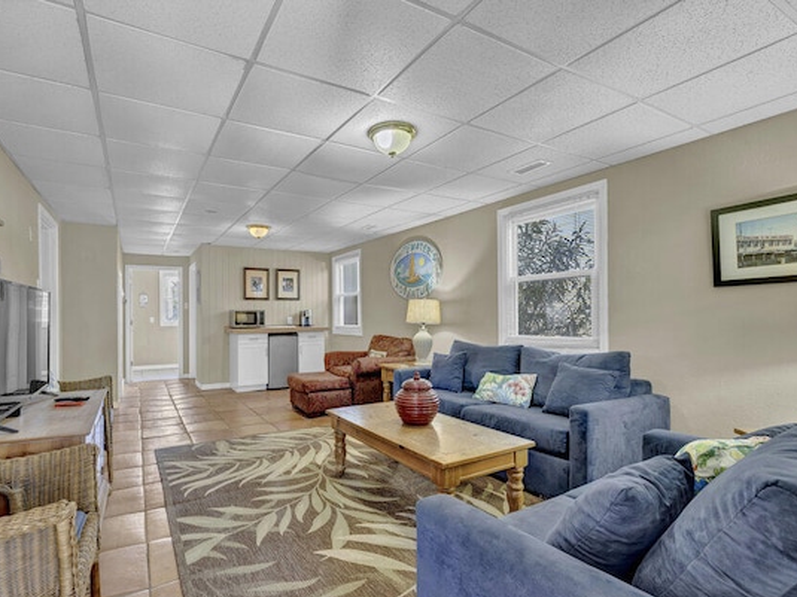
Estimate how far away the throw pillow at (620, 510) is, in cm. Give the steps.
Edge pixels: (667, 455), (584, 563)
True size ≈ 31.5 cm
Apparent size = √((667 - 584)² + (563 - 455)²) = 136 px
Focal length ≈ 410 px
Depth = focal length · true size / apparent size = 410 · 31.5 / 136 = 95.0 cm
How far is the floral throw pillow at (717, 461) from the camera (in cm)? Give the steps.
Edge pixels: (693, 489), (767, 435)
True size ≈ 28.1 cm
Apparent size = √((767 - 693)² + (489 - 435)²) = 92 px
Depth = focal length · true size / apparent size = 410 · 28.1 / 92 = 125.2 cm
